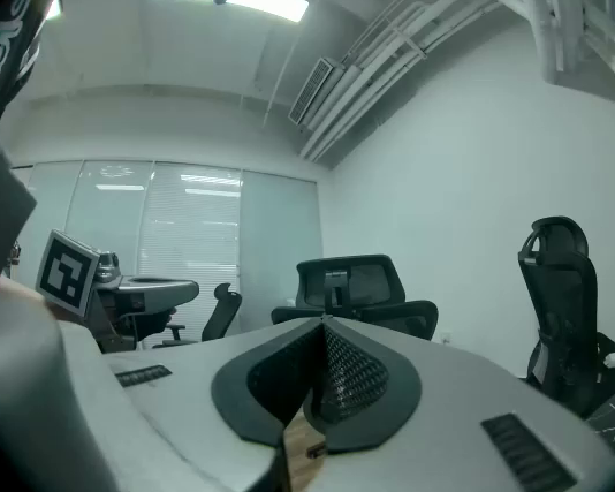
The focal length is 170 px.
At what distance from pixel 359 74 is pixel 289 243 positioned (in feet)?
6.344

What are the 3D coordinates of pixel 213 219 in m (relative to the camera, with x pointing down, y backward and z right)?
(-0.264, -1.744, -1.007)

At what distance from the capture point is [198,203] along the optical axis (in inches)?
66.24

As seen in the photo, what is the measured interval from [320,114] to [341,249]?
1.662m

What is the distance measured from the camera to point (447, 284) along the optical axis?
1063 millimetres

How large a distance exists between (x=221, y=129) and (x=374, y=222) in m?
2.163

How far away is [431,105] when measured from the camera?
96.8 centimetres

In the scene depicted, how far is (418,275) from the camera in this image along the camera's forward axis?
1295 millimetres

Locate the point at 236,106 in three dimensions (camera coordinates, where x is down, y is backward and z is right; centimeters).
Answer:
(-184.7, -184.9, -101.1)

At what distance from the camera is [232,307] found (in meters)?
1.393

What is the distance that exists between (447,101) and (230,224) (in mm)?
2354

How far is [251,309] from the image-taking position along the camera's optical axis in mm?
1841

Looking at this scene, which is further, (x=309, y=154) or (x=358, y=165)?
(x=309, y=154)

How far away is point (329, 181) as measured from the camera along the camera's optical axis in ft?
7.969

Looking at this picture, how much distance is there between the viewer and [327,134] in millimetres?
1793

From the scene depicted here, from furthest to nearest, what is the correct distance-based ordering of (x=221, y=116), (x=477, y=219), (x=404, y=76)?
(x=221, y=116)
(x=404, y=76)
(x=477, y=219)

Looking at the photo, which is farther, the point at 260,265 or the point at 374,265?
the point at 260,265

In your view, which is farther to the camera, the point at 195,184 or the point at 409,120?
the point at 195,184

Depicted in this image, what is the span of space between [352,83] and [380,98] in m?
0.538

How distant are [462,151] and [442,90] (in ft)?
1.988

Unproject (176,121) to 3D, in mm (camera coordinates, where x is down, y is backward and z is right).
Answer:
(-1446, -1545, -1645)

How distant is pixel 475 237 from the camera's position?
0.867 m

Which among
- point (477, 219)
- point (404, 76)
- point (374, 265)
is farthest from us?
point (404, 76)
